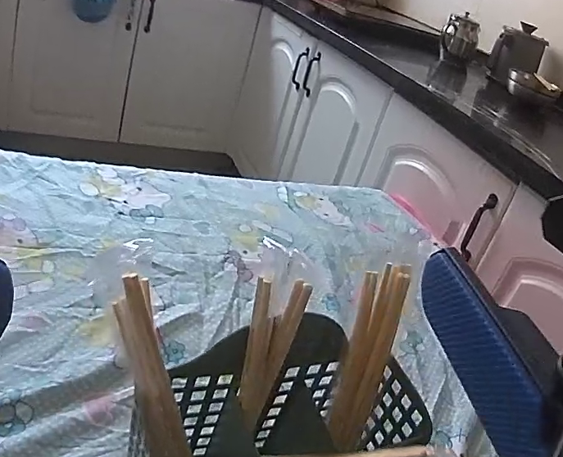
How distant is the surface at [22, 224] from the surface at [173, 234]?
Somewhere around 17.5 cm.
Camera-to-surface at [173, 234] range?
About 58.6 cm from the camera.
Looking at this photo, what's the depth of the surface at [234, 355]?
It's roughly 28.8 cm from the lens.
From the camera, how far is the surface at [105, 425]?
About 35.5 cm from the camera.
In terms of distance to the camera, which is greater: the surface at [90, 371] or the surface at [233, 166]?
I'd go with the surface at [233, 166].
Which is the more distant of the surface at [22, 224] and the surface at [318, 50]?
My answer is the surface at [318, 50].
